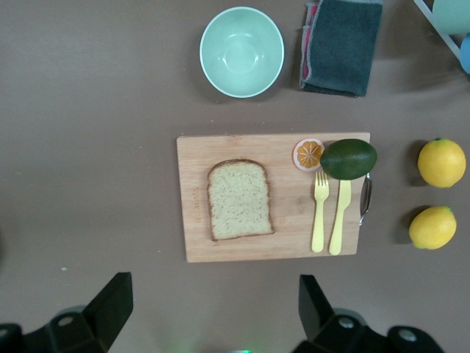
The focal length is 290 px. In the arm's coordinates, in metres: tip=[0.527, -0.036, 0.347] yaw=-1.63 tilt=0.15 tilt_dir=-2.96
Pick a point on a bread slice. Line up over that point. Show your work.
Bread slice: pixel (239, 195)
Where the gripper would land: (221, 162)
Offset right in the picture: about 0.030 m
Offset up in the picture: about -0.059 m
Picture right, in the arm's axes = (cos(yaw), sin(yaw)) = (cos(-1.63), sin(-1.63)) = (-0.059, -0.998)
Picture up, in the arm's axes = (-sin(yaw), cos(yaw)) = (0.998, -0.059)
Move = offset right * picture right + offset up * picture up = 0.030 * (-0.059, -0.998) + (-0.059) * (0.998, -0.059) = (-0.061, -0.026) m
Goal = tip + move = (0.527, -0.036) + (-0.061, -0.026) = (0.466, -0.062) m
Length of the move = sqrt((-0.061)^2 + (-0.026)^2) = 0.066 m
Lined up before the move (within 0.02 m)? 0.066 >= 0.02, so no
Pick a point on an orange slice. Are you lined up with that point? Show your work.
Orange slice: pixel (309, 150)
Where the gripper would land: (221, 162)
Offset right in the picture: about 0.150 m
Offset up in the picture: about 0.018 m
Picture right, in the arm's axes = (cos(yaw), sin(yaw)) = (cos(-1.63), sin(-1.63)) = (-0.059, -0.998)
Picture up, in the arm's axes = (-sin(yaw), cos(yaw)) = (0.998, -0.059)
Move = offset right * picture right + offset up * picture up = 0.150 * (-0.059, -0.998) + 0.018 * (0.998, -0.059) = (0.009, -0.151) m
Goal = tip + move = (0.527, -0.036) + (0.009, -0.151) = (0.536, -0.187) m
Length of the move = sqrt(0.009^2 + (-0.151)^2) = 0.151 m
Lined up (within 0.02 m)? 0.151 >= 0.02, so no
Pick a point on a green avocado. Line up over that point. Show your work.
Green avocado: pixel (348, 158)
Where the gripper would land: (221, 162)
Offset right in the picture: about 0.195 m
Offset up in the picture: about 0.014 m
Picture right, in the arm's axes = (cos(yaw), sin(yaw)) = (cos(-1.63), sin(-1.63)) = (-0.059, -0.998)
Picture up, in the arm's axes = (-sin(yaw), cos(yaw)) = (0.998, -0.059)
Move = offset right * picture right + offset up * picture up = 0.195 * (-0.059, -0.998) + 0.014 * (0.998, -0.059) = (0.002, -0.195) m
Goal = tip + move = (0.527, -0.036) + (0.002, -0.195) = (0.529, -0.231) m
Length of the move = sqrt(0.002^2 + (-0.195)^2) = 0.195 m
Lined up before the move (within 0.02 m)? 0.195 >= 0.02, so no
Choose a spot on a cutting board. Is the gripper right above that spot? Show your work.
Cutting board: pixel (200, 152)
Where the gripper would land: (221, 162)
Offset right in the picture: about -0.035 m
Offset up in the picture: about 0.016 m
Picture right, in the arm's axes = (cos(yaw), sin(yaw)) = (cos(-1.63), sin(-1.63)) = (-0.059, -0.998)
Picture up, in the arm's axes = (-sin(yaw), cos(yaw)) = (0.998, -0.059)
Move = offset right * picture right + offset up * picture up = -0.035 * (-0.059, -0.998) + 0.016 * (0.998, -0.059) = (0.018, 0.034) m
Goal = tip + move = (0.527, -0.036) + (0.018, 0.034) = (0.545, -0.002) m
Length of the move = sqrt(0.018^2 + 0.034^2) = 0.038 m
Lined up (within 0.02 m)? 0.038 >= 0.02, so no
